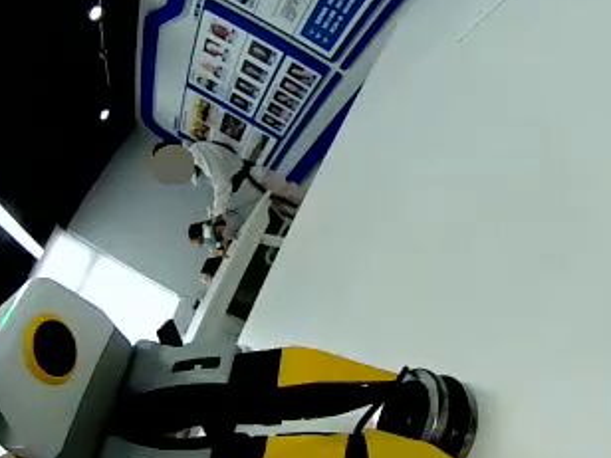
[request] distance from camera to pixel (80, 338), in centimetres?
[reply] 15.7 cm
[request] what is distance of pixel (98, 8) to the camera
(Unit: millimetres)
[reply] 2433 mm
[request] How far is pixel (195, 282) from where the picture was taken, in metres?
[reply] 4.210 m
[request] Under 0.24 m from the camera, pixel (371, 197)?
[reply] no
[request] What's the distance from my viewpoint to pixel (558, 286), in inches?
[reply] 4.9 in
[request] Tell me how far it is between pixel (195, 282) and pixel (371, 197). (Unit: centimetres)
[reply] 404.3 cm
